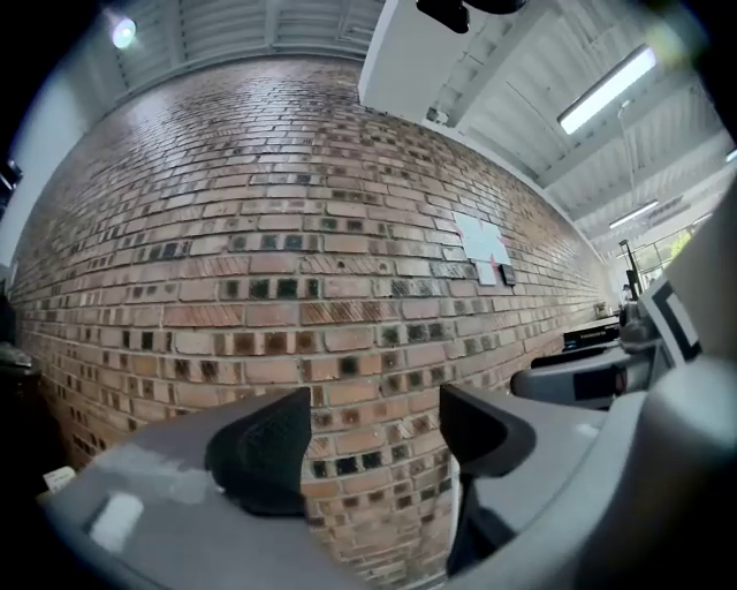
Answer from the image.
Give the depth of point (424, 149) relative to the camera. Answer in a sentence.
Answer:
Point (424, 149) is at a depth of 0.704m.
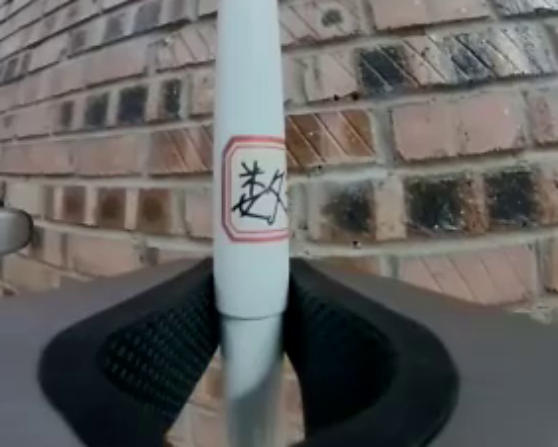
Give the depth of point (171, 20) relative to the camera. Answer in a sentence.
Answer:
Point (171, 20) is at a depth of 0.282m.
